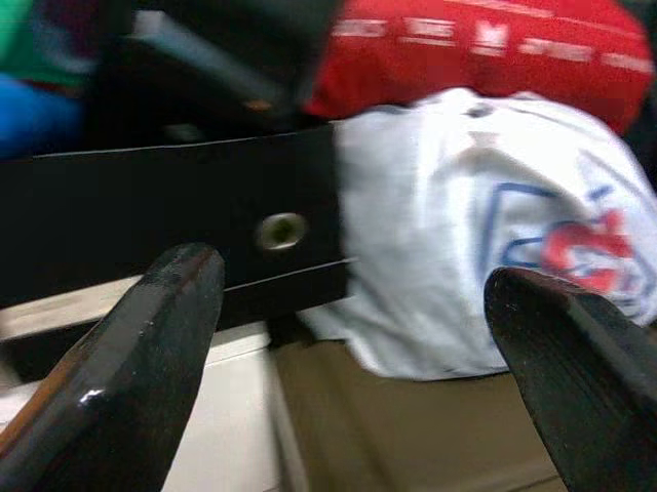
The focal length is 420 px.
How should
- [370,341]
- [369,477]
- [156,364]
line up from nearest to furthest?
[156,364] → [369,477] → [370,341]

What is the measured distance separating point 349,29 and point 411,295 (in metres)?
0.21

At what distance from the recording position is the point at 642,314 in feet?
1.15

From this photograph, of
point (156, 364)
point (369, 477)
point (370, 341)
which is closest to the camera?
point (156, 364)

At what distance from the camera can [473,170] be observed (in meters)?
0.30

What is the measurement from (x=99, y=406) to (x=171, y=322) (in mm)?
17

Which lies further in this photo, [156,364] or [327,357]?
[327,357]

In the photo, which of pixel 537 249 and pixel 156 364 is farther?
pixel 537 249

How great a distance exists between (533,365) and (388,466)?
0.742 feet

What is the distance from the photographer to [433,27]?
13.19 inches

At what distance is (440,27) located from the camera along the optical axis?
0.34 meters

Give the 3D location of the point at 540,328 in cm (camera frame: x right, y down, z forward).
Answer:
(4.0, 1.6, 8.0)

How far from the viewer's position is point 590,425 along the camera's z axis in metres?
0.07

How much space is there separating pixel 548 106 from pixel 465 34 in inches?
3.91

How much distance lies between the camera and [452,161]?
0.31m

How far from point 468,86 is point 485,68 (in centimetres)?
1.9

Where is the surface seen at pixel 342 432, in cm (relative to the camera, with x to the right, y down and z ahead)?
(0.9, 13.7, 30.5)

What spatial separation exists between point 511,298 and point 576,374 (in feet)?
0.08

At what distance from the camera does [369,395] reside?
1.110 ft

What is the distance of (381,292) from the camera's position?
0.31 meters

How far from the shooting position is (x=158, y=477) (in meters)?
0.07

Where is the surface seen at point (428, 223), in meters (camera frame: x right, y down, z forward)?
(0.071, -0.015, 0.304)
